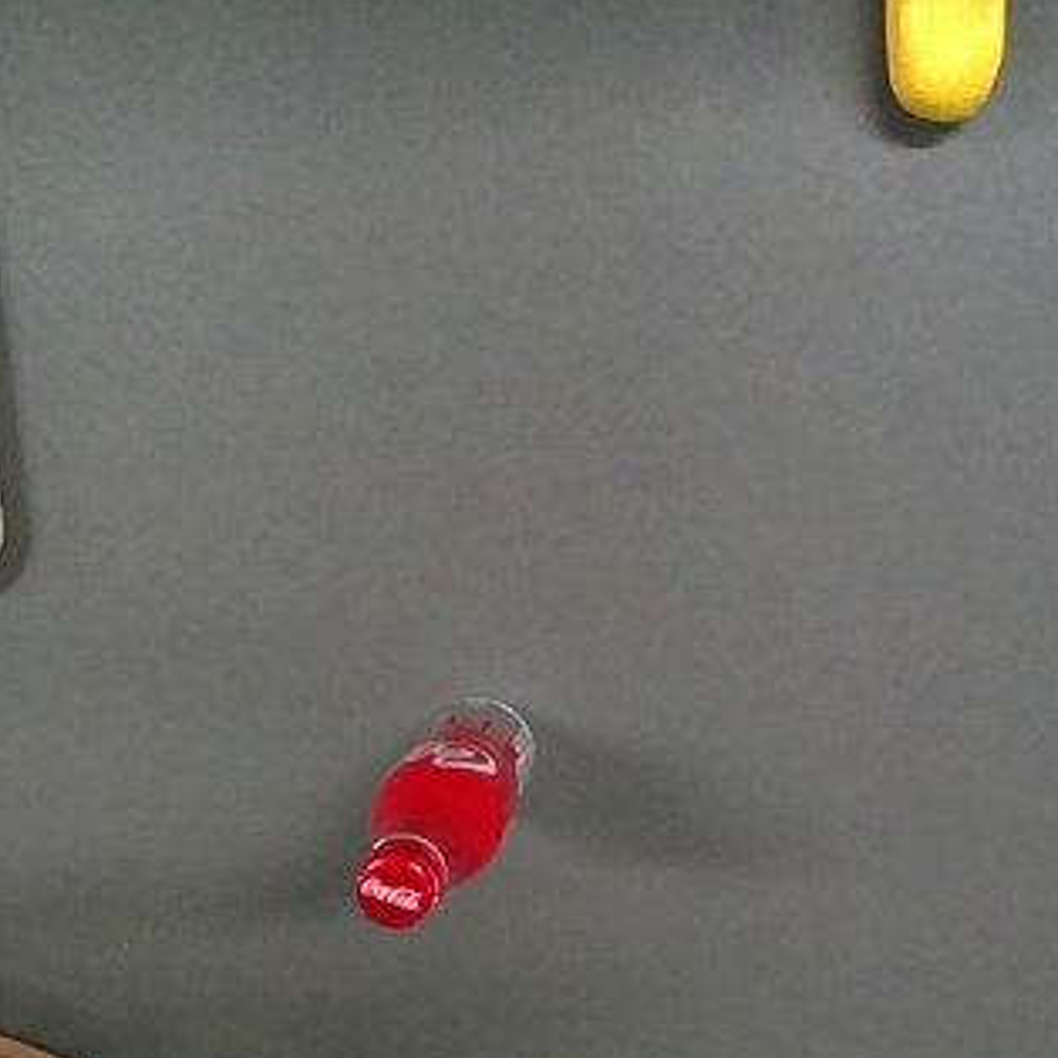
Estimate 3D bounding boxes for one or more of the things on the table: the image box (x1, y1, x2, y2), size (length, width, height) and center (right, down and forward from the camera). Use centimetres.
- red coca-cola bottle: [357, 697, 532, 930], [4.5, 4.1, 19.1], [-2.8, 10.3, 52.4] cm

